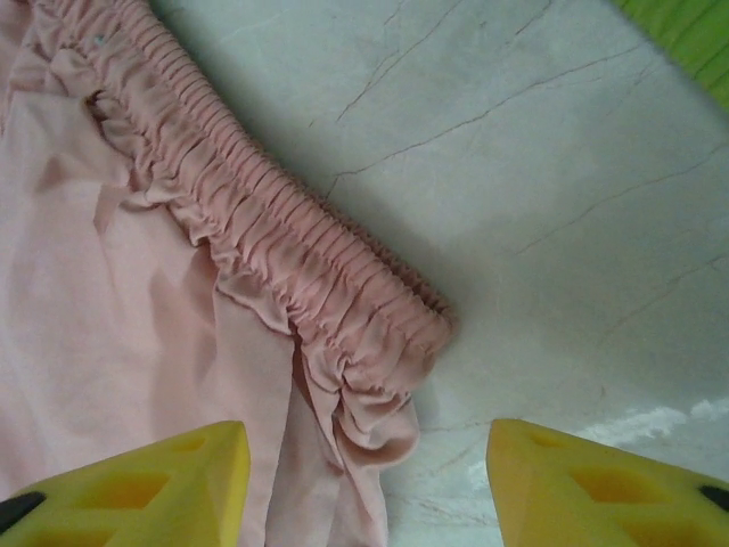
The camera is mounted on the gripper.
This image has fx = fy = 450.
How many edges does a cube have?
Twelve edges

Range to the spot at pixel 597,254, in meters? Number only.
0.103

Is the spot at pixel 685,114 further back in the scene than the spot at pixel 311,170? Yes or no?
No

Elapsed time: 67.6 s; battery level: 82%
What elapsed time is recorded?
The recorded elapsed time is 67.6 s.

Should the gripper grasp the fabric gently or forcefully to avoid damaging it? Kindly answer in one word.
Gently

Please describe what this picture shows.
A pink garment with a gathered elastic band lies on a pale, marble-patterned surface, with two yellow gripper fingers at the bottom edge and a green item in the upper right corner.

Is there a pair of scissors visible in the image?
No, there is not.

Distance from camera to the gathered waistband at 285,234: does it exceed 0.3 m? Yes or no?
No

